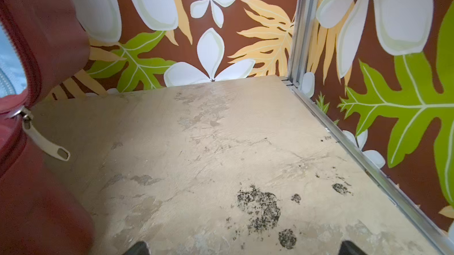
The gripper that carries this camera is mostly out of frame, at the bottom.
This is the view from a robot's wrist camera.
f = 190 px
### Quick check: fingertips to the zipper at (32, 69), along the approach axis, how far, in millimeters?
It's 72 millimeters.

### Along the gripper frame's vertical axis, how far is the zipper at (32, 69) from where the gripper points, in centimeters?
Move the gripper 7.1 centimeters up.

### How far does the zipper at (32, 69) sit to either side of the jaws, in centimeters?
From here, 14.2 centimeters left.

